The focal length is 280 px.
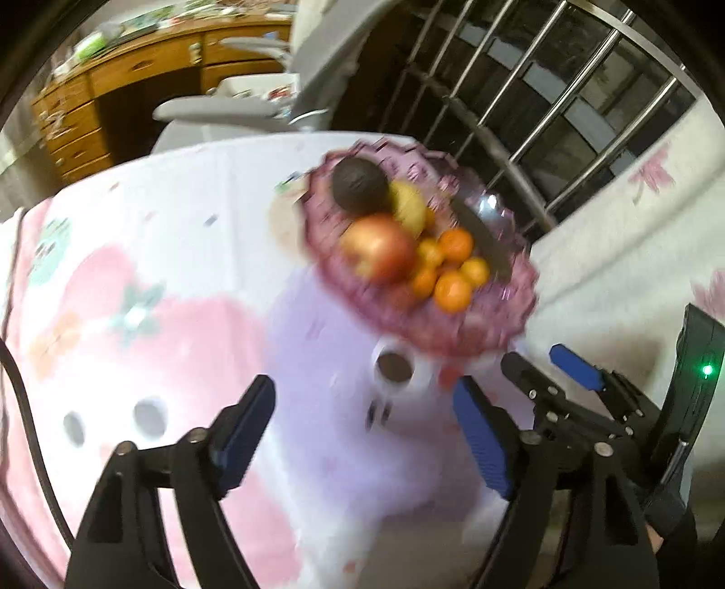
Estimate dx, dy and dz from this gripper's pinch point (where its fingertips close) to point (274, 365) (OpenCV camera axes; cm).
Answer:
(-7.7, 1.7, 10.7)

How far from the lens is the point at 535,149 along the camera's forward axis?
364 millimetres

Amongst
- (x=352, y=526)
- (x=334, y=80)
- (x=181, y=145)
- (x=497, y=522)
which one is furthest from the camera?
(x=181, y=145)

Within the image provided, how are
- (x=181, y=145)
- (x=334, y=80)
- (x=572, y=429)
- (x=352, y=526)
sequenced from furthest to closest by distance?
1. (x=181, y=145)
2. (x=334, y=80)
3. (x=352, y=526)
4. (x=572, y=429)

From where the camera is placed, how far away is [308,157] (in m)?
0.350

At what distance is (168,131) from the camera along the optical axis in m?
0.553

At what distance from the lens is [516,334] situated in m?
0.234

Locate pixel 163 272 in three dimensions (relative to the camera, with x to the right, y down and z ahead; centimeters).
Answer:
(-20.6, -3.7, 23.7)

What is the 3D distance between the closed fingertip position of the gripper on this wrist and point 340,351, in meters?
0.130

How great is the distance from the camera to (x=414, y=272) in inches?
10.56

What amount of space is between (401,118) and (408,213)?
2.033 ft

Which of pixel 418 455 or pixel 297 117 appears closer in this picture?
pixel 418 455

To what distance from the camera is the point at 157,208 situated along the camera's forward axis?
0.259 meters

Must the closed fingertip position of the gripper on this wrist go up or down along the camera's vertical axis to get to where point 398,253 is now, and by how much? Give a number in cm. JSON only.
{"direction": "up", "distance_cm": 8.0}

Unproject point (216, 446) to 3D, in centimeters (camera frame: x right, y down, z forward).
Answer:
(-4.2, 4.0, 6.5)

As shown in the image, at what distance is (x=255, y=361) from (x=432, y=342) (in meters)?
0.152

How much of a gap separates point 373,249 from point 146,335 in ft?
0.752

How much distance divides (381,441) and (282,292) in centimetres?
17.0

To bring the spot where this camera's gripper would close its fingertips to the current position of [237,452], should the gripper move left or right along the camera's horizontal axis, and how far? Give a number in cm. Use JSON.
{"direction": "left", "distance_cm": 3.7}

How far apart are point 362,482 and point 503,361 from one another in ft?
0.525

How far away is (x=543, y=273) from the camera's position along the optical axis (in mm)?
275

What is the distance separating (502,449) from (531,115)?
530 mm

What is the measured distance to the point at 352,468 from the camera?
22.0 centimetres

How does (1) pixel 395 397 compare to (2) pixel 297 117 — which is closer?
(1) pixel 395 397

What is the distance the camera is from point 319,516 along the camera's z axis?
0.636 ft

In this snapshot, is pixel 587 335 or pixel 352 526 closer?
pixel 352 526

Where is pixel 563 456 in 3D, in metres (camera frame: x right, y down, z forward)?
(0.063, 0.046, 0.061)
